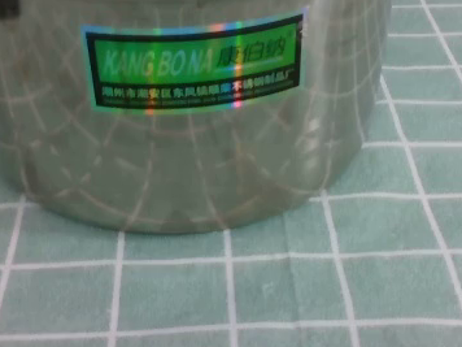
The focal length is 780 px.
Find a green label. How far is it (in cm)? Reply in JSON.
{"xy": [194, 60], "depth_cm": 30.0}
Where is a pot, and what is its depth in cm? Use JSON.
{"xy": [173, 85], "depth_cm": 30.6}
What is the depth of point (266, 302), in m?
0.336
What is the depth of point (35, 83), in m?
0.321
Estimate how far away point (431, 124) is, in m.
0.442
